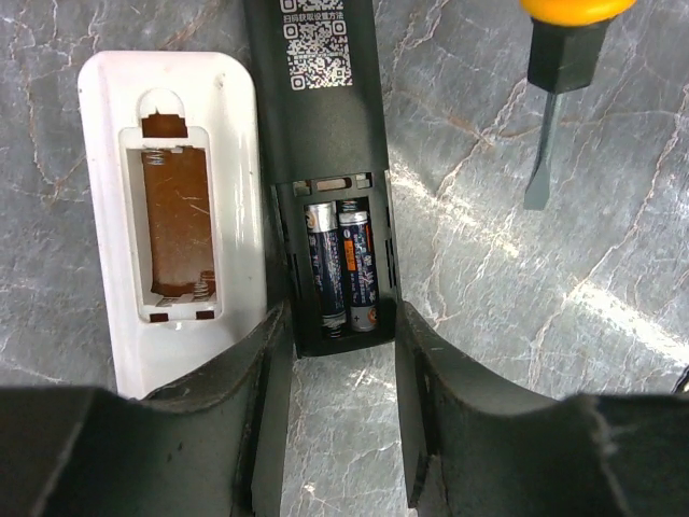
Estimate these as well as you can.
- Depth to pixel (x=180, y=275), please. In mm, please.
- Looks like 130 mm.
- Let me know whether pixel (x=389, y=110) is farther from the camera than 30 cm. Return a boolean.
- False
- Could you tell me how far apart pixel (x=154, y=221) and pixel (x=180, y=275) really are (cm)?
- About 1.8 cm apart.
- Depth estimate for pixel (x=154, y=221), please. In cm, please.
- Around 12.7 cm.
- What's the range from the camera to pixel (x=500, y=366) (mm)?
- 170 mm.
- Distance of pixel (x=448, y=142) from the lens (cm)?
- Its depth is about 15.2 cm.
